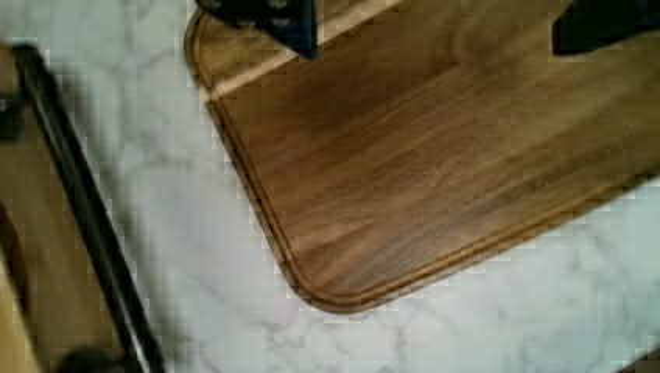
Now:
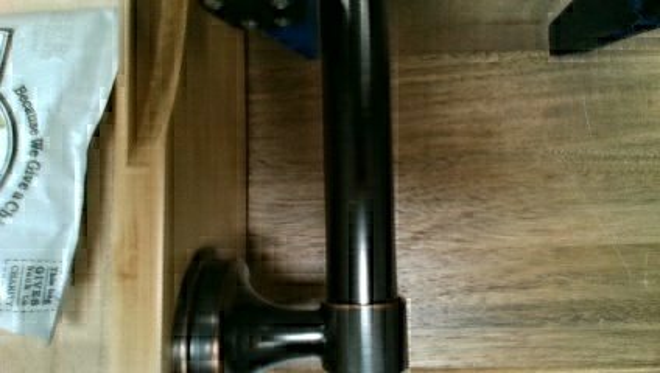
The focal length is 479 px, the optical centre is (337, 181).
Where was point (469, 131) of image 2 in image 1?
[442, 121]
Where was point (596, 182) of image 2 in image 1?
[514, 118]
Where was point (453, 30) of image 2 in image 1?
[411, 75]
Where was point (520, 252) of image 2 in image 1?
[493, 168]
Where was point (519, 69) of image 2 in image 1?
[452, 80]
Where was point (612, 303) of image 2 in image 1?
[548, 173]
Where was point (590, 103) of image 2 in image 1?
[494, 81]
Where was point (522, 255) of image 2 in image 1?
[494, 169]
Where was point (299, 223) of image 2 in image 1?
[379, 202]
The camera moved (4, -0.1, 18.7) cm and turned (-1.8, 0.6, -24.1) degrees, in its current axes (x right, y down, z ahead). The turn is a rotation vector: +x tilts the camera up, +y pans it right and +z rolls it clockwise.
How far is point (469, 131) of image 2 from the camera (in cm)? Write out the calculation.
In image 1: (442, 121)
Lens distortion: small
Corrected for the turn = (442, 121) rotated by (1.8, -0.6, 24.1) degrees = (456, 153)
Disparity in y = 153 - 131 = 22 px
Pixels from centre = 153 - 181 = -28 px
Depth = (focal length * move down - pixels from centre * move ahead) / disparity = (479 * (-0.1) - (-28) * 18.7) / 22 = (-47.9 - (-523.6)) / 22 = 475.7 / 22 = 21.6 cm
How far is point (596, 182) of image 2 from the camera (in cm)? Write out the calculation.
In image 1: (514, 118)
Lens distortion: small
Corrected for the turn = (514, 118) rotated by (1.8, -0.6, 24.1) degrees = (522, 180)
Disparity in x = 522 - 596 = -74 px
Pixels from centre = 522 - 337 = 185 px
Depth = (focal length * move right - pixels from centre * move ahead) / disparity = (479 * 4 - 185 * 18.7) / (-74) = (1916 - 3459.5) / (-74) = -1543.5 / (-74) = 20.9 cm
